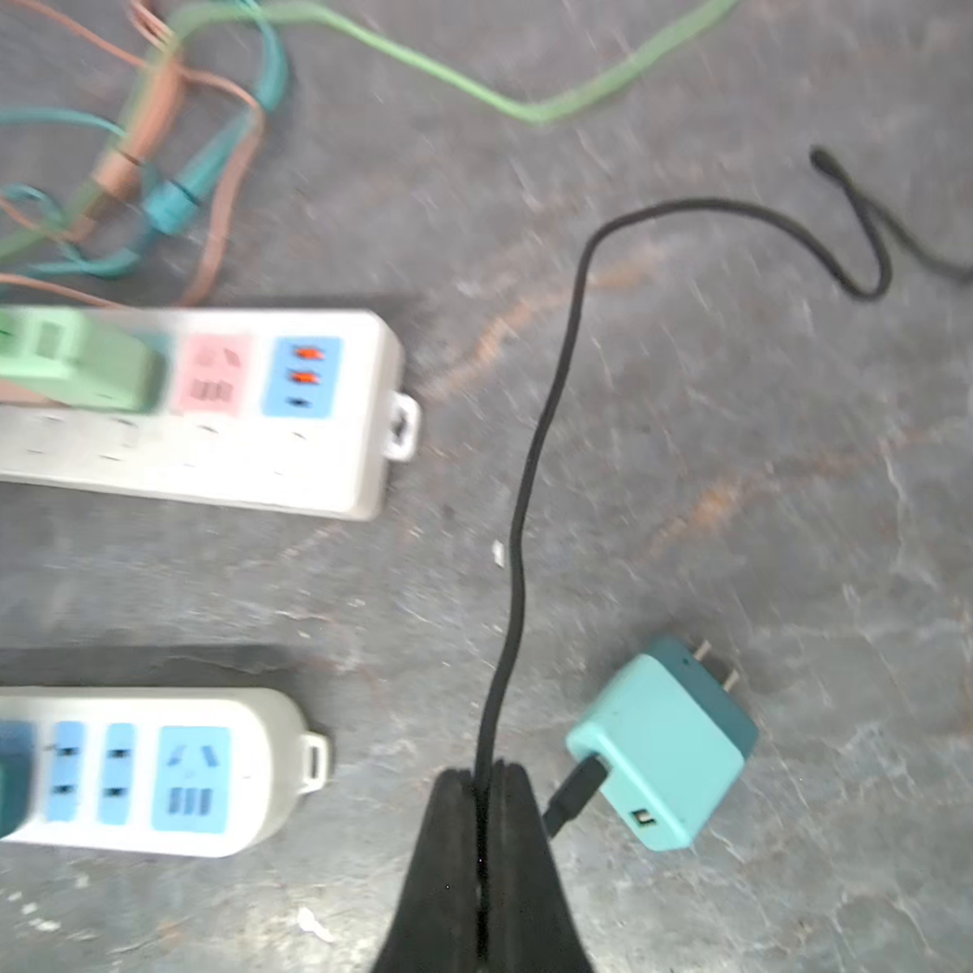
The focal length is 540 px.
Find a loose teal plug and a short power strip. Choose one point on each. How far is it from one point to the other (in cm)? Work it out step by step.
Loose teal plug: pixel (658, 752), depth ≈ 15.8 cm
Short power strip: pixel (237, 760), depth ≈ 19.8 cm
Gap in the image plane ≈ 14.2 cm
Depth gap = 19.8 - 15.8 = 4.0 cm
Total distance = √(gap in the image plane² + depth gap²) = √(14.2² + 4.0²) = 14.8 cm
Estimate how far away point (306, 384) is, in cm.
22.2
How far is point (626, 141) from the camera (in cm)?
24.6
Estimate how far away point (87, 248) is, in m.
0.306
